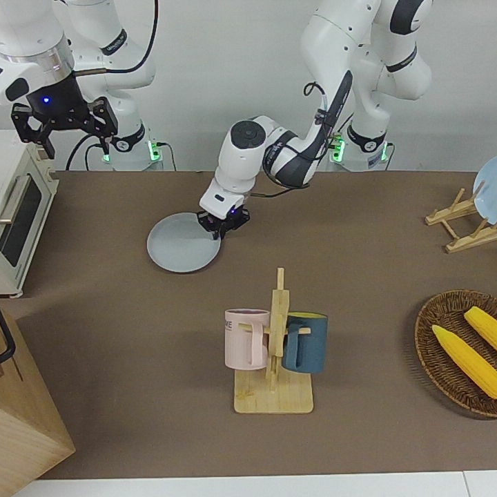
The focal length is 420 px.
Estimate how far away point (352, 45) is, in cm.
82.2
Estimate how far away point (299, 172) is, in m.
0.869
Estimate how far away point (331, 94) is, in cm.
83.7
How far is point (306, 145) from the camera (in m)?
0.867
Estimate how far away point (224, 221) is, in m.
1.037
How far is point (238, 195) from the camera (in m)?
0.906
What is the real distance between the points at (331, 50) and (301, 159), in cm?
21.3
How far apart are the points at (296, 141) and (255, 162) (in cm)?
11.0
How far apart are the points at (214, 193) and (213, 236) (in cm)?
20.8
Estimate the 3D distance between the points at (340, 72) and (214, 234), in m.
0.485
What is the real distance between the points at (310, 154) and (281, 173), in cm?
7.2
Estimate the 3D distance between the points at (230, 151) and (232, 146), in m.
0.010
